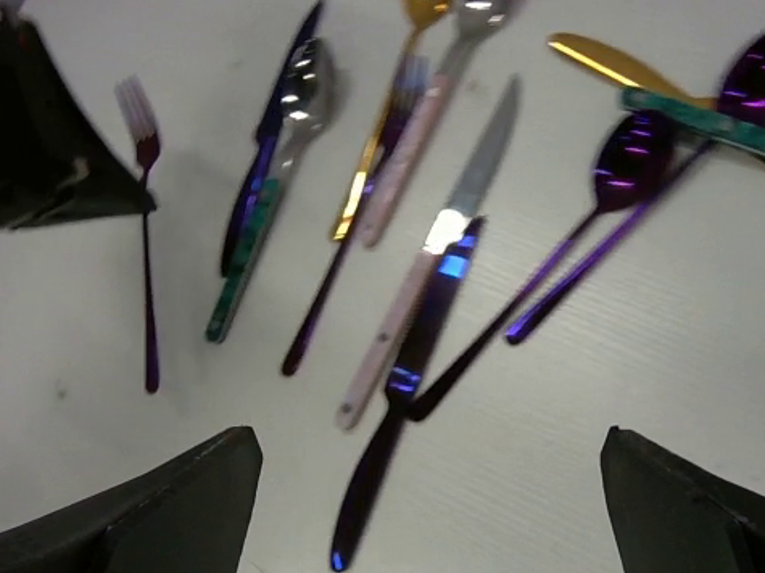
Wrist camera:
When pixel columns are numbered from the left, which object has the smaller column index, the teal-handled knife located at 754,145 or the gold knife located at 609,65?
the gold knife
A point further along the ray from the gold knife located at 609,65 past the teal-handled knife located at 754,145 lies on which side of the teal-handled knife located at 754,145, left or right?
right
